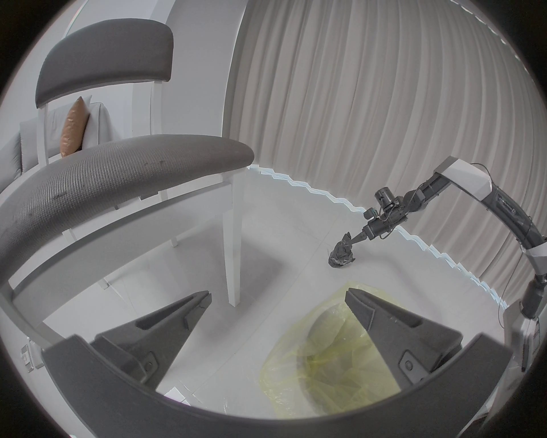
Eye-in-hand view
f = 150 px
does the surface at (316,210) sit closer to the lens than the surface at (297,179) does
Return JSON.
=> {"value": true}
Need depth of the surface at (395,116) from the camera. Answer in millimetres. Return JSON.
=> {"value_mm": 783}
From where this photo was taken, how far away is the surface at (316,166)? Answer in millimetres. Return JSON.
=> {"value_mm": 1317}
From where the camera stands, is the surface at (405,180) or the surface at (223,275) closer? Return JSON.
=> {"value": "surface at (223,275)"}
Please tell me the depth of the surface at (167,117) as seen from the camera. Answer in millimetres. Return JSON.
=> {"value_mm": 1153}
